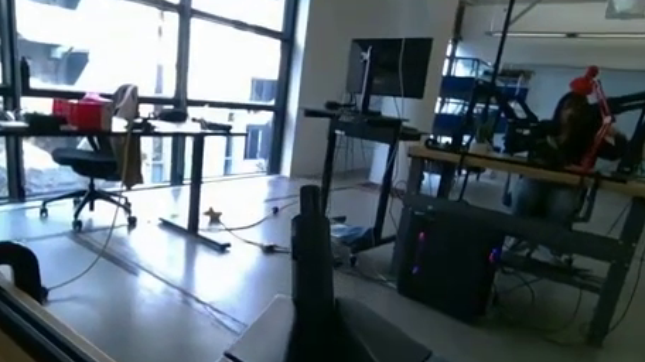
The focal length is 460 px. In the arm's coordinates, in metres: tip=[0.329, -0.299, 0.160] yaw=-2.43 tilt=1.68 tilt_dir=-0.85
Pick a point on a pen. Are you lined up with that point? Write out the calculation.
Pen: pixel (309, 266)
Where the gripper would land if lowered vertically: (319, 314)
Offset right in the picture ≈ -0.004 m
Offset up in the picture ≈ 0.000 m
Picture right, in the arm's axes = (cos(yaw), sin(yaw)) = (cos(-2.43), sin(-2.43)) = (-0.757, -0.653)
Picture up, in the arm's axes = (-sin(yaw), cos(yaw)) = (0.653, -0.757)
Move = offset right × picture right + offset up × picture up = -0.004 × (-0.757, -0.653) + 0.000 × (0.653, -0.757) = (0.003, 0.003) m
Target = tip + move = (0.329, -0.299) + (0.003, 0.003) = (0.332, -0.296) m
Distance to move = √(0.003² + 0.003²) = 0.004 m
Lined up (within 0.02 m)? 0.004 < 0.02, so yes
